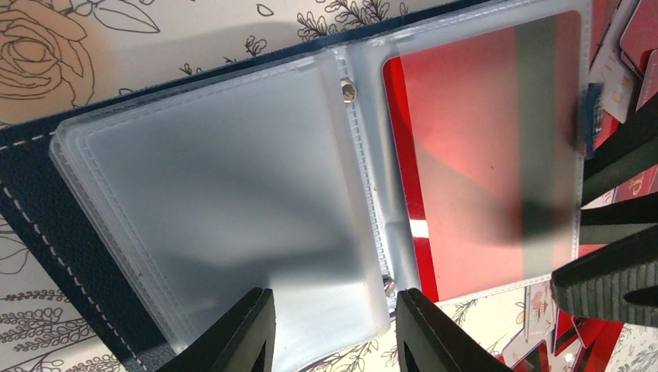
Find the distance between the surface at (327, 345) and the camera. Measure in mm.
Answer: about 117 millimeters
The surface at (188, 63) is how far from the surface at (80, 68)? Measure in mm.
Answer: about 22 millimeters
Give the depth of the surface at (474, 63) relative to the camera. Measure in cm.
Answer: about 9.7 centimeters
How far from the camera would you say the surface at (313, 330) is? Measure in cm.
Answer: about 11.1 centimeters
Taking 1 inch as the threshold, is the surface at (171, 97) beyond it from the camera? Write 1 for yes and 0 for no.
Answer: 1
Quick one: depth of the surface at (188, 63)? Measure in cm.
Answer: about 7.9 centimeters
